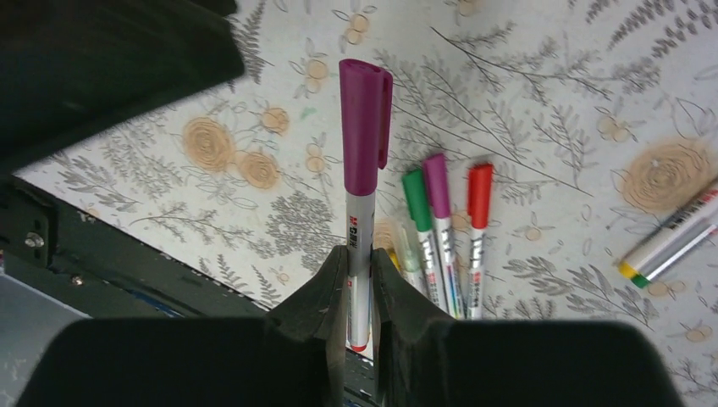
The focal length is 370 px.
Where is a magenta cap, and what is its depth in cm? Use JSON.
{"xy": [365, 80], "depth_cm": 9.3}
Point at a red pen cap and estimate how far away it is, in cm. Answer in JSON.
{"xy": [482, 171], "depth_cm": 21.8}
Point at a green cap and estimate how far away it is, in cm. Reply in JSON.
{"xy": [412, 180], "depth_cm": 22.9}
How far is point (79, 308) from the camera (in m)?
0.359
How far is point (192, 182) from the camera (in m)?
0.275
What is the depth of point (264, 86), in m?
0.233
